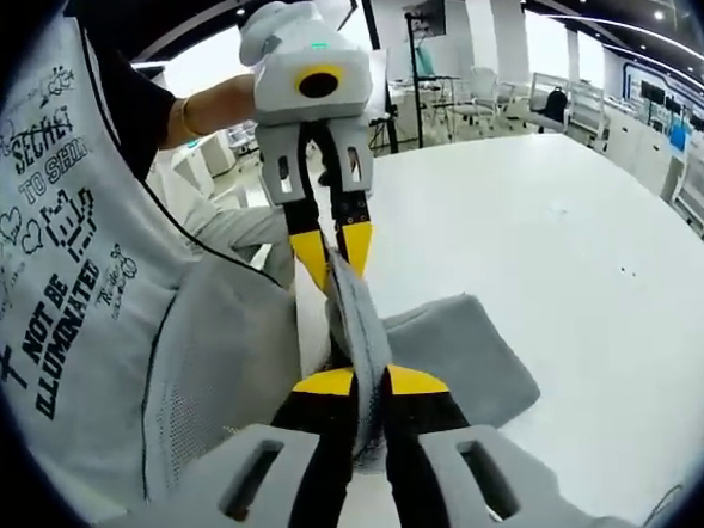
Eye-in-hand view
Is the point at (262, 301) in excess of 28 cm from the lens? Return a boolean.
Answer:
true
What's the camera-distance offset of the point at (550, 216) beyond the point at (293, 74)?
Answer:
30.6 cm.
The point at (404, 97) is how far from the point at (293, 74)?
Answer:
It comes to 229.9 cm.
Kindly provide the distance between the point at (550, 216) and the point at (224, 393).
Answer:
Approximately 66.6 cm.
